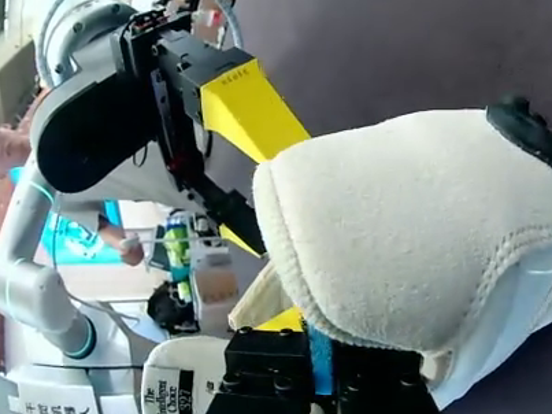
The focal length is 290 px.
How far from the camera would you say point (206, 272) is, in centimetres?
208.7
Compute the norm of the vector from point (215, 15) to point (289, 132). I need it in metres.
2.476
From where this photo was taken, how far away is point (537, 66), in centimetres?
7.7
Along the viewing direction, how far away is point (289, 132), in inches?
3.9
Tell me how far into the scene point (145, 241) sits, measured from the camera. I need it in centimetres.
206.6
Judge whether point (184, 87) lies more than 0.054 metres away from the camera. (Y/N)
Y.
